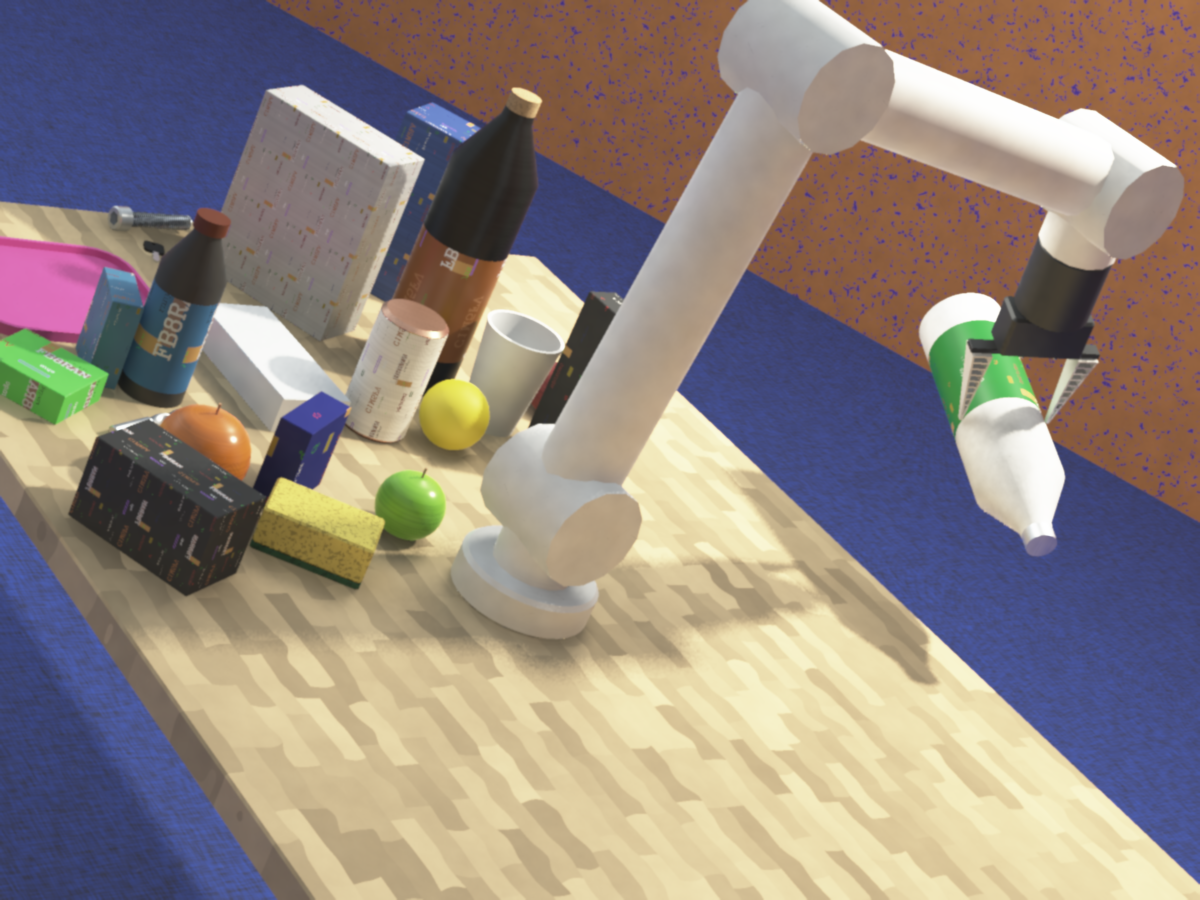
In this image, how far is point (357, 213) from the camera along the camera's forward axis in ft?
7.304

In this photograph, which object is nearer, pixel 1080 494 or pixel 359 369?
pixel 359 369

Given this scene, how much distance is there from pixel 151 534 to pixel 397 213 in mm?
593

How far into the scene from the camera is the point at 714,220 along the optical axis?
1823 millimetres

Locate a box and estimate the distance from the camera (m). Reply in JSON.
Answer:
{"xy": [303, 444], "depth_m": 1.920}

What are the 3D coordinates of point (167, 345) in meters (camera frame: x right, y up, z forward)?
(-0.374, 0.090, 1.995)

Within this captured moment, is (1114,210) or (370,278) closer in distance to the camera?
(1114,210)

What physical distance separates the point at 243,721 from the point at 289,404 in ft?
1.521

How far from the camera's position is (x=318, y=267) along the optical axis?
7.413 feet

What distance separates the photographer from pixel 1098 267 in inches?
82.39

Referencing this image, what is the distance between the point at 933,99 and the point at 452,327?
0.580 metres

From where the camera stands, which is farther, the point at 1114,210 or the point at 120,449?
the point at 1114,210

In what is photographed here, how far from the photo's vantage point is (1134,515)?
5.011m

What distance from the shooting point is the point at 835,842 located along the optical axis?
185.3cm

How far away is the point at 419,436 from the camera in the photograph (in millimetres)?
2185

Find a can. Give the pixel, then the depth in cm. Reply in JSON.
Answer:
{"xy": [394, 370], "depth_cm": 210.1}

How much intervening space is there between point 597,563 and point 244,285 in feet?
1.871

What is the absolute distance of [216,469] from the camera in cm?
181.1

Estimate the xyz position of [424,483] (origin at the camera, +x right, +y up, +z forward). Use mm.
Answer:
(-151, -29, 1977)
